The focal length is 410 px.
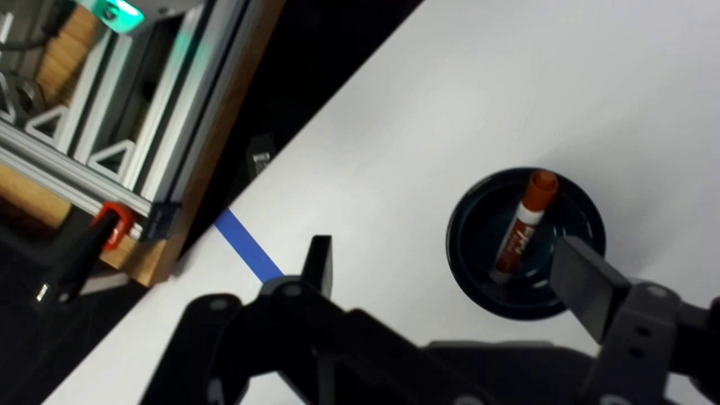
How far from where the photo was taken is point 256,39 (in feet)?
1.260

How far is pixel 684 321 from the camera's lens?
0.110m

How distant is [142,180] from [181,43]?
0.122m

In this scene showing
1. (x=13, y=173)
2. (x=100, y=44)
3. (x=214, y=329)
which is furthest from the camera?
(x=13, y=173)

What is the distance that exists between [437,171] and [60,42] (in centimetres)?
38.1

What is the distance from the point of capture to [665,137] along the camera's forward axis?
342 millimetres

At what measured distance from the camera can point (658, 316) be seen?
0.320 ft

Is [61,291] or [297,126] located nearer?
[61,291]

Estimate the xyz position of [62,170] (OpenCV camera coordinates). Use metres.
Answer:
(-0.267, -0.031, 0.367)

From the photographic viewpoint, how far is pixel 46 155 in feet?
1.212

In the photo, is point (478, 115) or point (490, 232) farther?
point (478, 115)

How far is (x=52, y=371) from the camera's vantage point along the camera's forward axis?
0.479 m

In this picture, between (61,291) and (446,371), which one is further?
(61,291)

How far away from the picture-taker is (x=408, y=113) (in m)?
0.386

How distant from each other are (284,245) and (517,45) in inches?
11.24

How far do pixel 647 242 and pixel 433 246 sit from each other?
178 mm

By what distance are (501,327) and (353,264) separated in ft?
0.481

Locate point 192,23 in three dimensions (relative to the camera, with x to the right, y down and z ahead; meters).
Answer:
(-0.142, -0.151, 0.346)

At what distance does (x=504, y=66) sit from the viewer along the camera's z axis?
36.7 cm

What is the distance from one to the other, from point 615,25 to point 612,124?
0.083 m

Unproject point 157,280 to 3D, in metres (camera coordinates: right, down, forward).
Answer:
(-0.205, 0.076, 0.412)

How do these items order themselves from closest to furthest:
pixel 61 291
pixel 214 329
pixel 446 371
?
pixel 446 371 → pixel 214 329 → pixel 61 291

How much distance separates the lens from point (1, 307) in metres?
0.481
